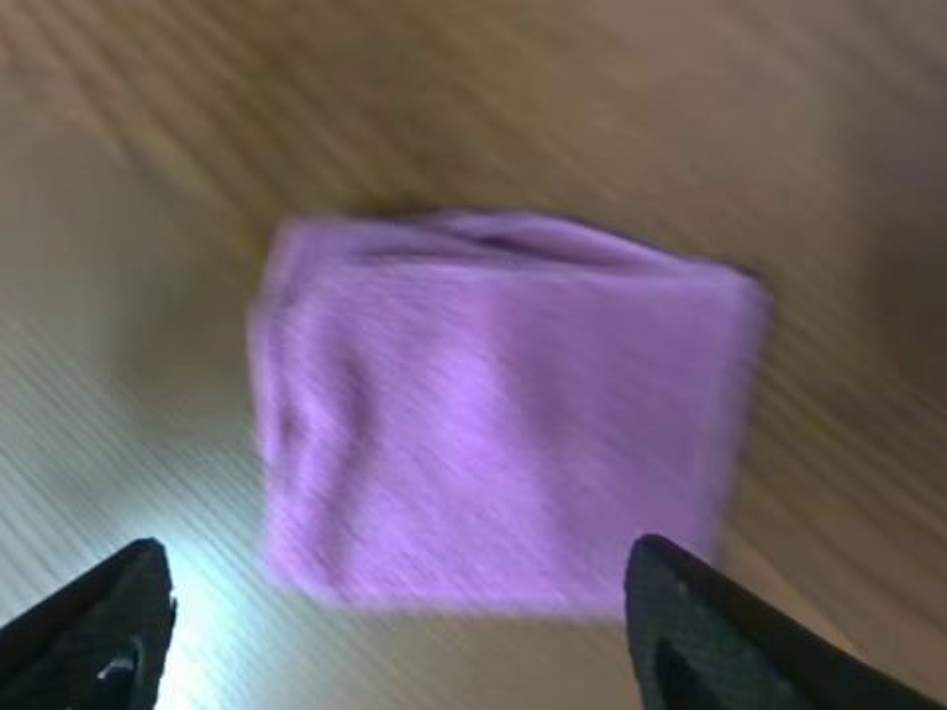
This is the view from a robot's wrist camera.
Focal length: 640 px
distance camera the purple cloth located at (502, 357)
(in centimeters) around 20.0 centimeters
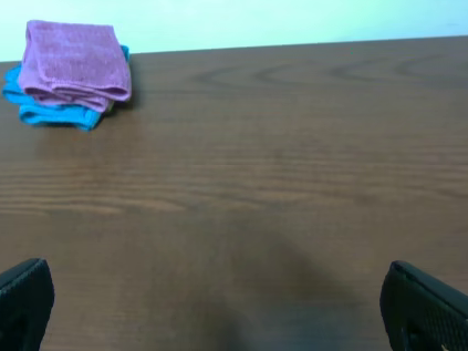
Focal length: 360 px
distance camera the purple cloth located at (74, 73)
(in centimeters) around 40.8 centimeters
